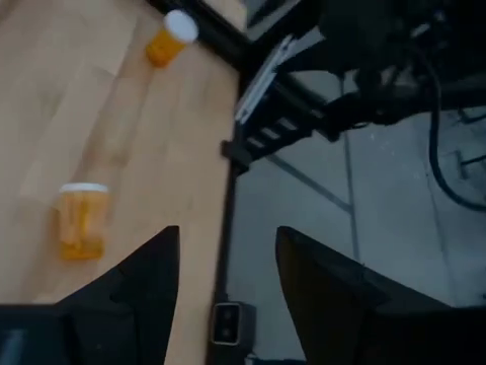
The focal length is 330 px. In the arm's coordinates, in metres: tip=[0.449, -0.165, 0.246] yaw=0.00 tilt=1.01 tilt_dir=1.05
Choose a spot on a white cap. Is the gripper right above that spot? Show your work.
White cap: pixel (181, 26)
Spot straight below the gripper: (36, 311)
Gap right in the image ≈ 0.085 m
Gap up in the image ≈ 0.350 m
Image right, in the arm's axes = (cos(yaw), sin(yaw)) = (cos(0.00), sin(0.00)) = (1.000, 0.000)
Image up, in the arm's axes = (-sin(yaw), cos(yaw)) = (0.000, 1.000)
Move = gap right × image right + gap up × image up = 0.085 × (1.000, 0.000) + 0.350 × (0.000, 1.000) = (0.085, 0.350) m
Target = tip + move = (0.449, -0.165) + (0.085, 0.350) = (0.534, 0.185) m
Length of the move = √(0.085² + 0.350²) = 0.360 m
Lined up (within 0.02 m)? 0.360 ≥ 0.02, so no
